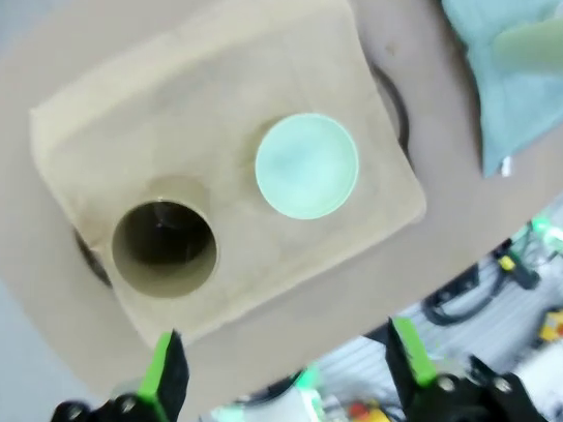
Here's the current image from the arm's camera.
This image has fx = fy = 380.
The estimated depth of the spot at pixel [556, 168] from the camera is 21 inches.
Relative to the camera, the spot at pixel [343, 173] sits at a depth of 16 inches.
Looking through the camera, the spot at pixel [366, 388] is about 30 inches away.
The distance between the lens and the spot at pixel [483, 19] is 17 inches.
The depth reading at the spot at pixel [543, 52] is 14 inches.
